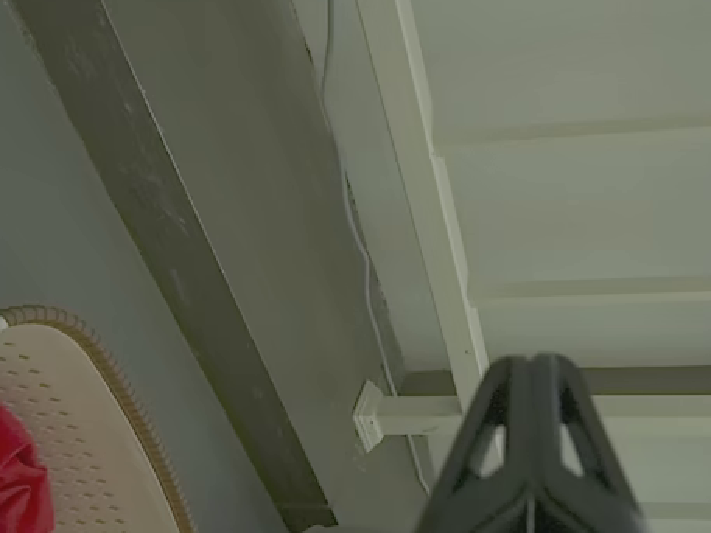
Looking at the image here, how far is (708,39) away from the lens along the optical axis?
0.882 m

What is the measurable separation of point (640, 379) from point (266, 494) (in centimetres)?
62.5

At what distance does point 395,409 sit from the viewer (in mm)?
1028

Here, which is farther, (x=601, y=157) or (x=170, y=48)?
(x=601, y=157)

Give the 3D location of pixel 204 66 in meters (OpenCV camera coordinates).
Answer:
(-0.136, -0.185, 0.764)

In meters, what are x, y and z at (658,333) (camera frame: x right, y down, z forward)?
(0.472, 0.102, 1.132)

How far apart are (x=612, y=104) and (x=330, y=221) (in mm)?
390

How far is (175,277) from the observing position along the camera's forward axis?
78.0 centimetres

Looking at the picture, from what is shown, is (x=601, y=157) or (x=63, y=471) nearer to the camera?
(x=63, y=471)

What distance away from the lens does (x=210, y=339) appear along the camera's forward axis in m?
0.817

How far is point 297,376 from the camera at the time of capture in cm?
88.4

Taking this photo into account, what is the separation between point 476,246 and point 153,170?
55.6 cm

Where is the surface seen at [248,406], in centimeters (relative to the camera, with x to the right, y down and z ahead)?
(-11.6, 15.5, 86.5)

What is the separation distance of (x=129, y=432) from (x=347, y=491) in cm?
49.2

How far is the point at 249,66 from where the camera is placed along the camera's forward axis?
2.758 ft

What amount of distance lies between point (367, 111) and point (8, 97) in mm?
484

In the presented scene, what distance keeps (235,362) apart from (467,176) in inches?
17.18

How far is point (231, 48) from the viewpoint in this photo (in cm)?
80.9

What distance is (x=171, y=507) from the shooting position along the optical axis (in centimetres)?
57.0

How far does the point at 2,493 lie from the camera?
0.513 meters
